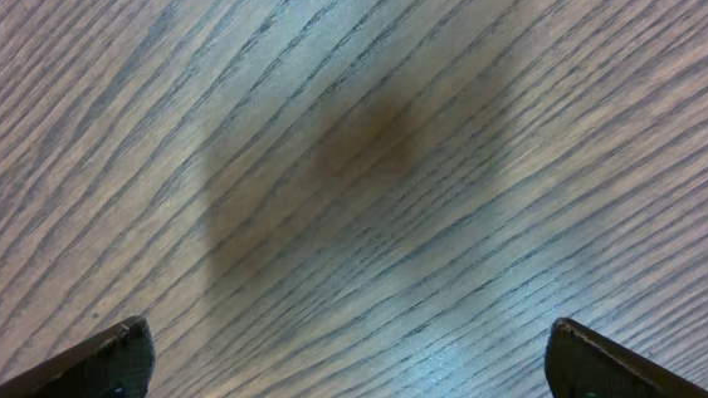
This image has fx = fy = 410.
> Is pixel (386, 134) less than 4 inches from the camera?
nope
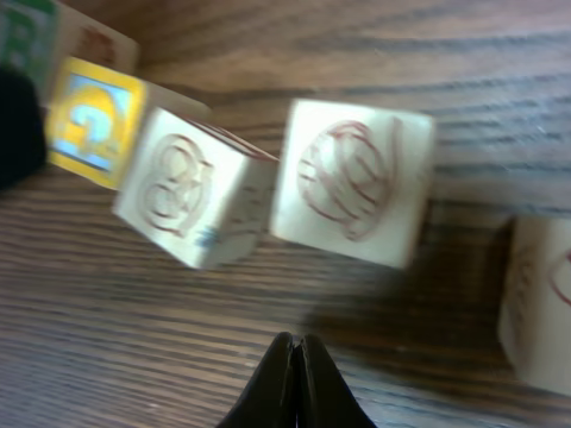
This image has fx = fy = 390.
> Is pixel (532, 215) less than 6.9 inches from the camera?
yep
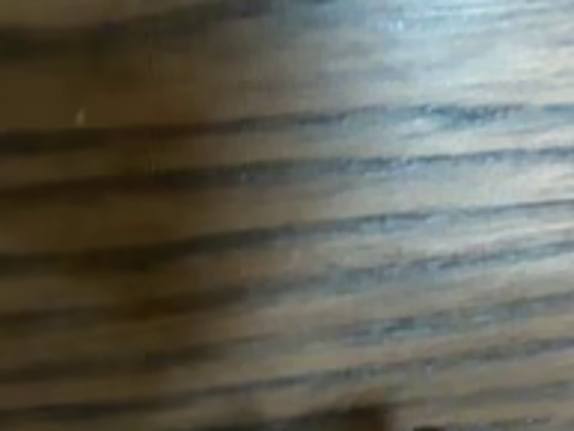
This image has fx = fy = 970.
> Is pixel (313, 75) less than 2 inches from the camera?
nope
